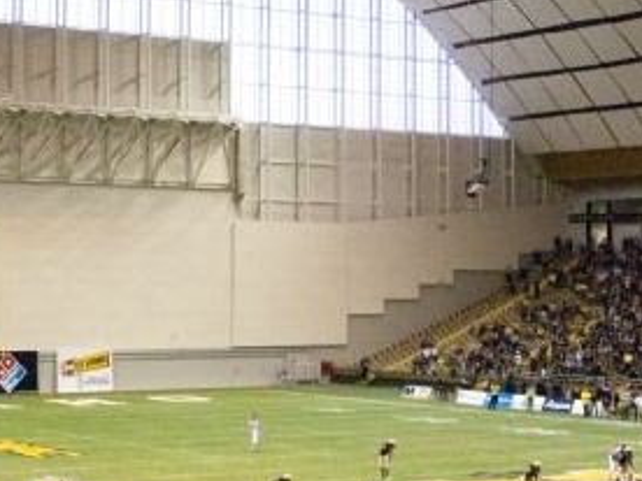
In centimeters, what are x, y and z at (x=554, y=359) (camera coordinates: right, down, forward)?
(842, 428, 6144)

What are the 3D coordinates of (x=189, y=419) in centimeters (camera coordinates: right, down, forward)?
(-398, 539, 5032)

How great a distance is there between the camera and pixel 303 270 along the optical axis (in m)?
65.2

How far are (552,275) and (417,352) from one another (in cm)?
692

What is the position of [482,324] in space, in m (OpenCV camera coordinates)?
(6.38, 3.31, 67.18)

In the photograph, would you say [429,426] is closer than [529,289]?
Yes

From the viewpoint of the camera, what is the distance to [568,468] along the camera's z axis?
4009cm

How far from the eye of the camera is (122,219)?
60.6 m

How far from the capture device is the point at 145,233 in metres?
61.1

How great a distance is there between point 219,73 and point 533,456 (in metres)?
24.5

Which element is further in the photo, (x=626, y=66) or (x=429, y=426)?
(x=626, y=66)

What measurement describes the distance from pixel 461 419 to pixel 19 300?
53.9 ft

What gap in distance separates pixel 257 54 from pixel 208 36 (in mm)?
2289

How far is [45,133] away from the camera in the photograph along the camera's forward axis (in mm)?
58779

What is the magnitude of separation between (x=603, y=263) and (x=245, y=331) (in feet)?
50.2

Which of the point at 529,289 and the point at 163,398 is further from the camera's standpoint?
the point at 529,289

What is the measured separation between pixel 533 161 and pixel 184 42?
17.3m

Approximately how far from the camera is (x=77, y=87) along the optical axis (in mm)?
59020

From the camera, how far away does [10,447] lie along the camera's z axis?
41.5 meters

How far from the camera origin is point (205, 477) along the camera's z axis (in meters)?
36.8

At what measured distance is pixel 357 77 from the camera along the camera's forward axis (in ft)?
215
